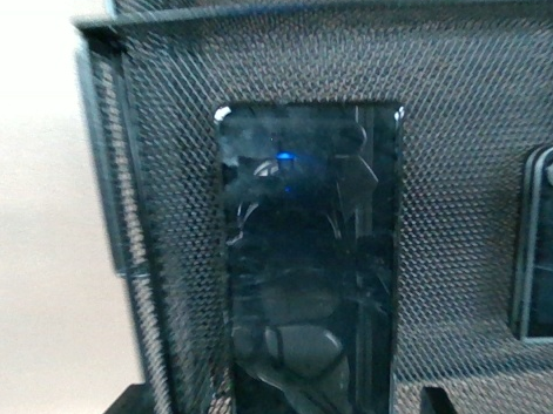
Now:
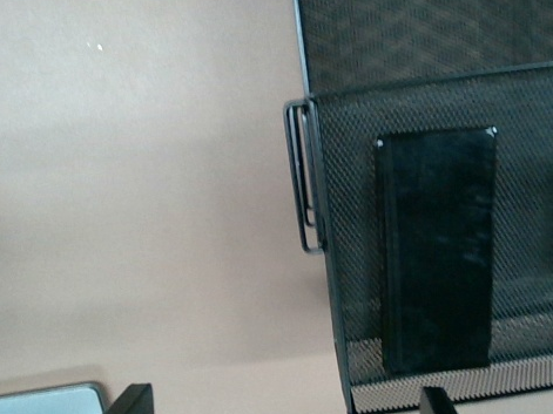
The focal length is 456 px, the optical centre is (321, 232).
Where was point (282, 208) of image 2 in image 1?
hidden
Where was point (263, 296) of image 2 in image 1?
hidden
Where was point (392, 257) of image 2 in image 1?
[240, 292]
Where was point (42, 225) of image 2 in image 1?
out of view
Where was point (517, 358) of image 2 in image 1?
out of view
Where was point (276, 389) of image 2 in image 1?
out of view
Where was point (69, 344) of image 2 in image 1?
out of view
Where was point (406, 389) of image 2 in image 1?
out of view
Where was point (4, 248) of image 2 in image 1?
out of view
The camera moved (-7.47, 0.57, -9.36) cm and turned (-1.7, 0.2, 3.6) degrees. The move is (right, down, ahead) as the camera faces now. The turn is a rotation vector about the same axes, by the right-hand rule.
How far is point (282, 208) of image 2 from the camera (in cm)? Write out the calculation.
In image 1: hidden, so can't triangulate
Depth ≈ 40.6 cm
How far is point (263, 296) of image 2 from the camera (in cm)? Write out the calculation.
In image 1: hidden, so can't triangulate
Depth ≈ 42.6 cm
